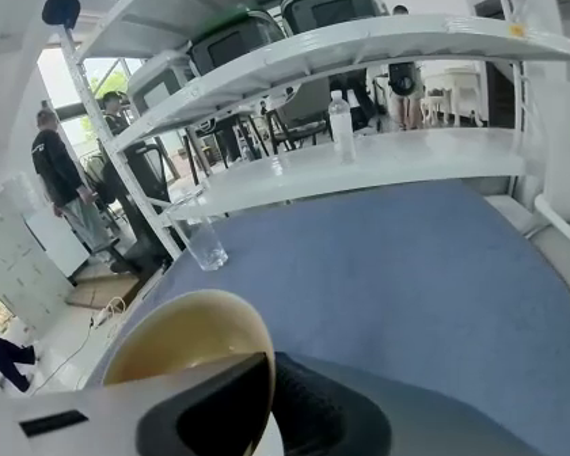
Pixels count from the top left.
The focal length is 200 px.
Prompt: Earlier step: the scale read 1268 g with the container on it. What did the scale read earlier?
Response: The scale read 1268 g.

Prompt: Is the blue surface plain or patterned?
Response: The blue surface looks plain, with no bold pattern.

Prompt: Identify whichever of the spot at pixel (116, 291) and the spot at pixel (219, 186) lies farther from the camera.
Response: spot at pixel (116, 291)

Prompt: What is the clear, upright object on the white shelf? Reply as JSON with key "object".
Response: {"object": "bottle"}

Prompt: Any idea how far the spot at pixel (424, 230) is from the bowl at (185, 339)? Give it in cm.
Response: 33

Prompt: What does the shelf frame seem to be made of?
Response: White-painted metal

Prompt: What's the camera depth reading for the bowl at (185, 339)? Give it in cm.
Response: 13

